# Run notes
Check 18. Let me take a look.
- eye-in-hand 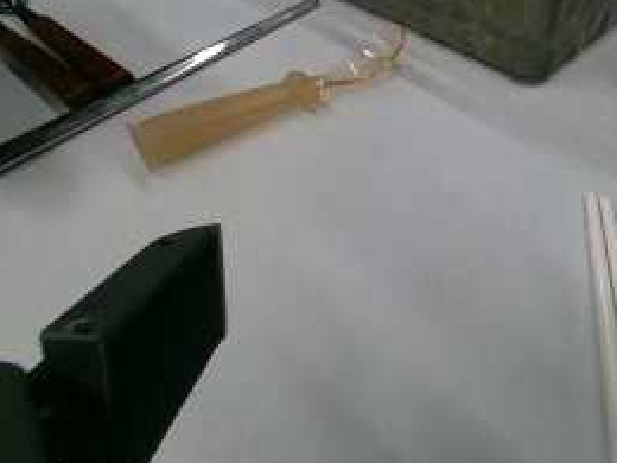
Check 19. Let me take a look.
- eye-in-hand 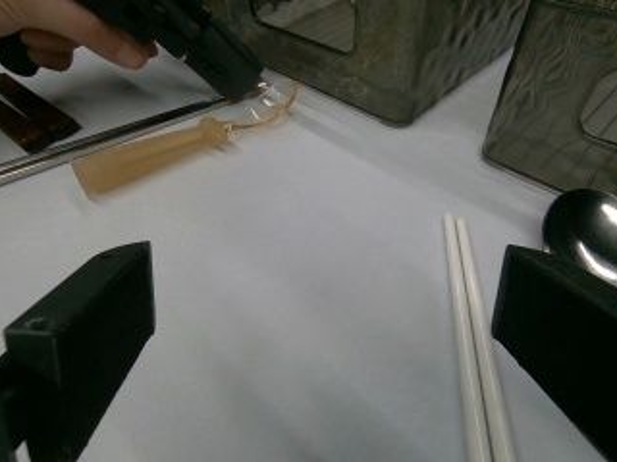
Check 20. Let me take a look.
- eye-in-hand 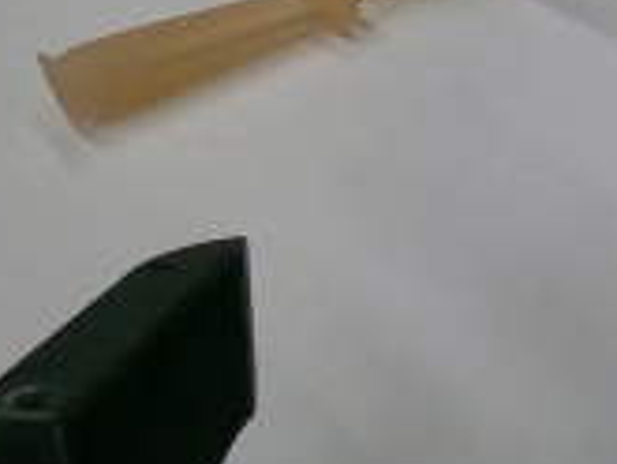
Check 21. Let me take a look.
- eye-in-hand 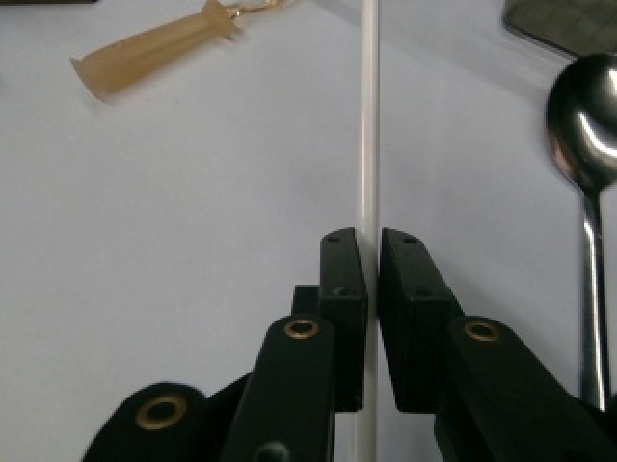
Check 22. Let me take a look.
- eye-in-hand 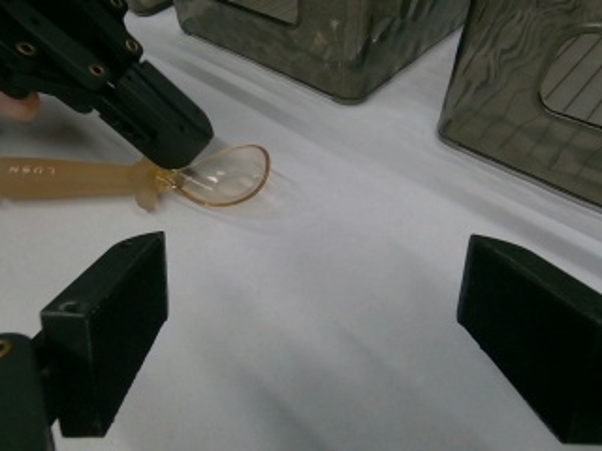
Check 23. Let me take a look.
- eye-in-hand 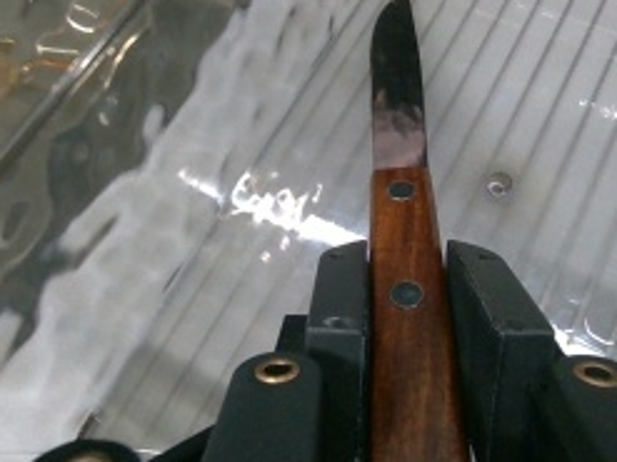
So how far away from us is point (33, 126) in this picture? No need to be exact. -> 0.15 meters
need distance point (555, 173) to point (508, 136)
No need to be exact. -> 0.02 meters
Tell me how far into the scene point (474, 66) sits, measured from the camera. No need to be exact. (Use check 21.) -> 0.18 meters
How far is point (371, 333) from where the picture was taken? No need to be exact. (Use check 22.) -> 0.13 meters
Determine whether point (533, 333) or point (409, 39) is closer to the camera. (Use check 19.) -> point (533, 333)
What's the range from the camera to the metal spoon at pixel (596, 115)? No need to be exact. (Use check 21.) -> 0.14 meters
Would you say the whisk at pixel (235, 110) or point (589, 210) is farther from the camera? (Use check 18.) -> the whisk at pixel (235, 110)
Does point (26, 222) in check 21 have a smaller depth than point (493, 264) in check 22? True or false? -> false
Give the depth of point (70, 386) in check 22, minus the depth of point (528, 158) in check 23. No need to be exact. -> -0.11 meters
